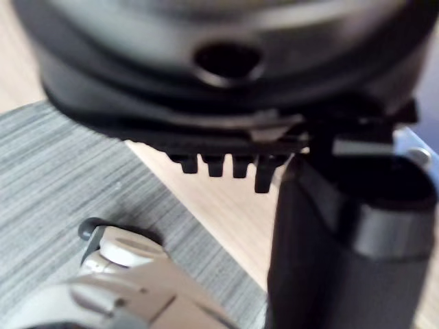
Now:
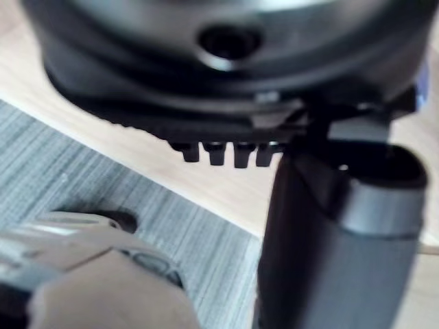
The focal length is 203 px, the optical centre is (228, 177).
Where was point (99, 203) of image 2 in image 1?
[136, 216]
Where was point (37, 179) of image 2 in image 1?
[97, 182]
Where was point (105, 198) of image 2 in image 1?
[143, 213]
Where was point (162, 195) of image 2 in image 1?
[191, 225]
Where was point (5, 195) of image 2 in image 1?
[69, 188]
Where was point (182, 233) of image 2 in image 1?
[198, 269]
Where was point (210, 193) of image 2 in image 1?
[237, 238]
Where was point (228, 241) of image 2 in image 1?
[241, 295]
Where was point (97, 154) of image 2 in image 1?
[150, 172]
